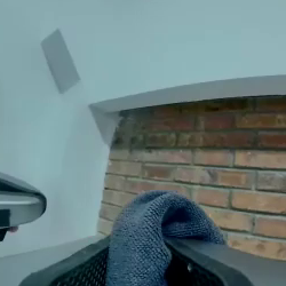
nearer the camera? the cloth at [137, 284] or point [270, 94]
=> The cloth at [137, 284] is nearer.
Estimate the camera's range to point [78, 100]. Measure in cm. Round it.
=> Roughly 64 cm from the viewpoint.
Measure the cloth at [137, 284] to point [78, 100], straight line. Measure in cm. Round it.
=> Best guess: 67 cm.
